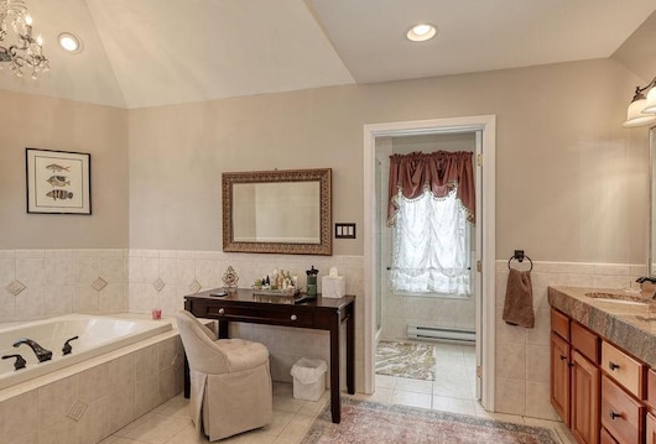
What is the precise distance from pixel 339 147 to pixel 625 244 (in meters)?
2.07

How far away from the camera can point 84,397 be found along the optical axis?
2059mm

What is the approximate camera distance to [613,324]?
61.0 inches

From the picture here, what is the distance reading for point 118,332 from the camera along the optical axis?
293 centimetres

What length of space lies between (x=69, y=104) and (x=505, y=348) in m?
4.17

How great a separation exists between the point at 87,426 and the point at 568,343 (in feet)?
9.53

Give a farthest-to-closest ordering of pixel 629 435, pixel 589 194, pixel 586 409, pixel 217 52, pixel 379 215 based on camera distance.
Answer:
pixel 379 215
pixel 217 52
pixel 589 194
pixel 586 409
pixel 629 435

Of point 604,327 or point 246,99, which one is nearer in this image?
point 604,327

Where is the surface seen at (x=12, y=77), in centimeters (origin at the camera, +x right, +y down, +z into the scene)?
(-258, -118, 289)

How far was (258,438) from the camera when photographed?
216cm

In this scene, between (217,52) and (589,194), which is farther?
(217,52)

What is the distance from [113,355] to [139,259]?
129 centimetres

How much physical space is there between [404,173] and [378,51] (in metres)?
1.89

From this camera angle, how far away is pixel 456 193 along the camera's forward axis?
3886 millimetres

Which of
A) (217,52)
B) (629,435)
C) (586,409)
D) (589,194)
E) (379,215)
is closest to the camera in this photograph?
(629,435)

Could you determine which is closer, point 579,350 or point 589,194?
point 579,350

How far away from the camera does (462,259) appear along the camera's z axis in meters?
3.95

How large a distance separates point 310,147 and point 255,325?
160cm

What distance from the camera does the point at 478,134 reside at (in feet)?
8.64

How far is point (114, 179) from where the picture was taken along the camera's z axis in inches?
134

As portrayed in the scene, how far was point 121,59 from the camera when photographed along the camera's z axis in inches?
121

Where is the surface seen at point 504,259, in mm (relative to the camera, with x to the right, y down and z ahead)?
(1258, 266, 2481)

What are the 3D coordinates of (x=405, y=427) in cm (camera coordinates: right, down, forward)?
(52, 137, 231)
